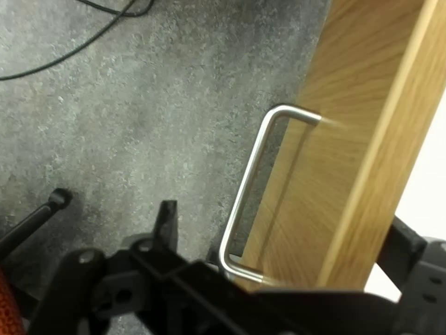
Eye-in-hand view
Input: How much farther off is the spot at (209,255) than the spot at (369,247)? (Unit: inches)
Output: 32.9
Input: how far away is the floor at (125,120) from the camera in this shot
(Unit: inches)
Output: 37.0
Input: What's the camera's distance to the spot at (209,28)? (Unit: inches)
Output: 35.9
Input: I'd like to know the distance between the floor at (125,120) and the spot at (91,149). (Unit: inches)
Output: 5.0
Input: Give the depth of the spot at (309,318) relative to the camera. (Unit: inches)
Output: 3.4
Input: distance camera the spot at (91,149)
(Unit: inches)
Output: 37.3
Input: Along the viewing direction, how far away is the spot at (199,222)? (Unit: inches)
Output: 38.0
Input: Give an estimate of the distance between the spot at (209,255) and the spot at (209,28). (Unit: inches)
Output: 24.6
